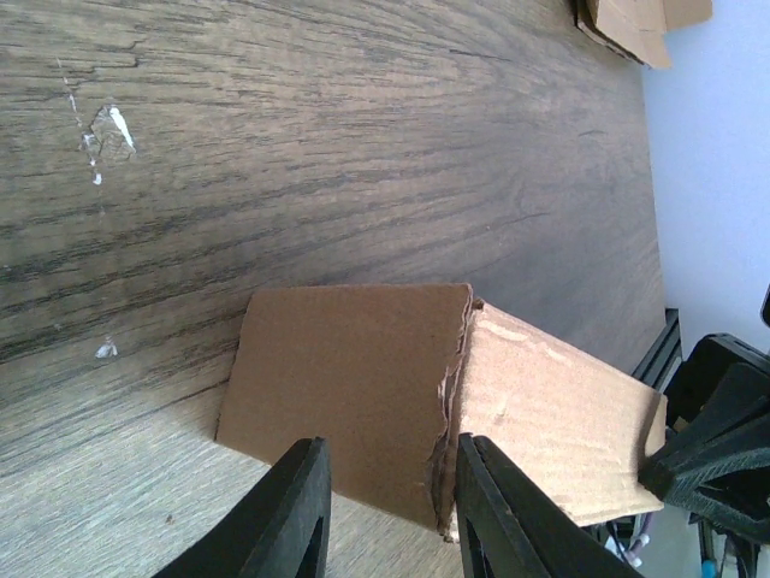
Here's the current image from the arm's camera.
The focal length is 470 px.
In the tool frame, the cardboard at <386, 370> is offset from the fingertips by 0.1 cm left, 0.9 cm up and 2.0 cm forward.
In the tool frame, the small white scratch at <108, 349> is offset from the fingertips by 7.9 cm left, 0.2 cm up and 4.0 cm forward.
